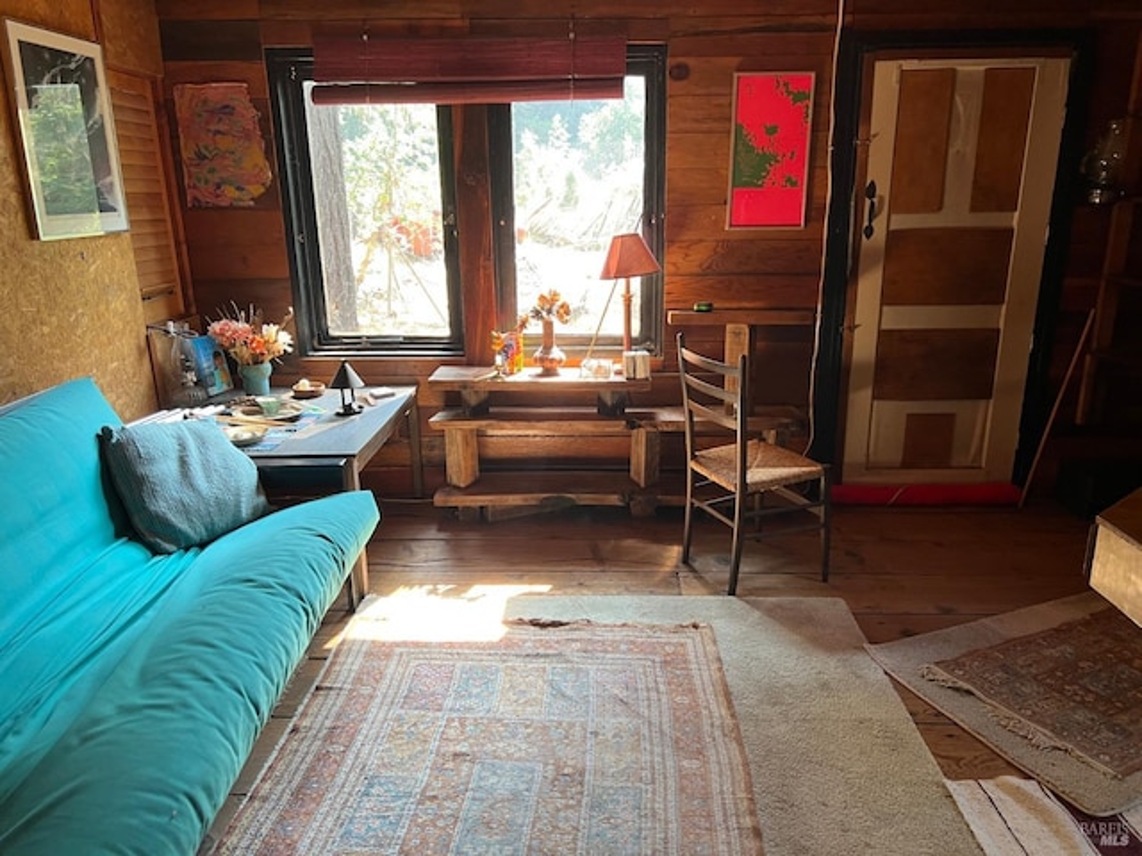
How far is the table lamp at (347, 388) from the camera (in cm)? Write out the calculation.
Opposite edges: (342, 360), (354, 415)
True size ≈ 20.1 cm
Apparent size = √((354 − 342)² + (415 − 360)²) = 56 px
Focal length ≈ 810 px
Distance = focal length × true size ÷ apparent size = 810 × 20.1 ÷ 56 = 290.7 cm
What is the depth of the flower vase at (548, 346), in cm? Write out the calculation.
Opposite edges: (541, 320), (557, 374)
True size ≈ 23.0 cm
Apparent size = √((557 − 541)² + (374 − 320)²) = 56 px
Distance = focal length × true size ÷ apparent size = 810 × 23.0 ÷ 56 = 332.7 cm
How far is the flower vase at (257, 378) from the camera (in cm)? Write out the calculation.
Opposite edges: (255, 363), (255, 396)
True size ≈ 12.9 cm
Apparent size = 396 − 363 = 33 px
Distance = focal length × true size ÷ apparent size = 810 × 12.9 ÷ 33 = 316.6 cm
